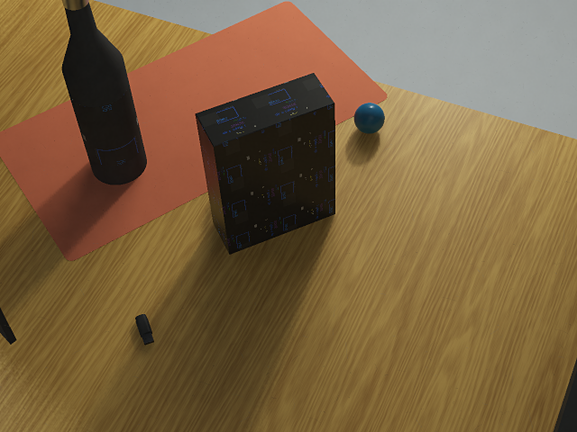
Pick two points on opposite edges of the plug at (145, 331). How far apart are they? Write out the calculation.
Real size: about 3.7 cm
Endpoints: (140, 315), (149, 343)
Size in pixels = sqrt((149 - 140)^2 + (343 - 315)^2) = 29 px
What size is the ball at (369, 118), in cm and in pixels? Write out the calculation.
Real size: about 4.2 cm
Endpoints: (369, 103), (369, 133)
Size in pixels = 133 - 103 = 30 px
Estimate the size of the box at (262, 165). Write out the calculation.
Real size: about 16.2 cm
Endpoints: (207, 185), (334, 141)
Size in pixels = sqrt((334 - 207)^2 + (185 - 141)^2) = 134 px
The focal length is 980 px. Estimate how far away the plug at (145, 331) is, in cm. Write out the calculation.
Depth = focal length * real size / size in pixels = 980 * 3.7 / 29 = 125.0 cm
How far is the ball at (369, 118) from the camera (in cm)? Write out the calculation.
Depth = focal length * real size / size in pixels = 980 * 4.2 / 30 = 137.2 cm
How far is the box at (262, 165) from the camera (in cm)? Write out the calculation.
Depth = focal length * real size / size in pixels = 980 * 16.2 / 134 = 118.5 cm
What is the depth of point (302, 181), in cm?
119.4
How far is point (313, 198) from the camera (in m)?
1.229
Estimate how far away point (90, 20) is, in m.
1.133
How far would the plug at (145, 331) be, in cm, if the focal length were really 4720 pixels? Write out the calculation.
Depth = focal length * real size / size in pixels = 4720 * 3.7 / 29 = 602.2 cm
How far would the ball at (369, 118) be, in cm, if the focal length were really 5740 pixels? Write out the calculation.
Depth = focal length * real size / size in pixels = 5740 * 4.2 / 30 = 803.6 cm
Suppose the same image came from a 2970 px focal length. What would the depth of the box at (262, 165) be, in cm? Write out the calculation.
Depth = focal length * real size / size in pixels = 2970 * 16.2 / 134 = 359.1 cm
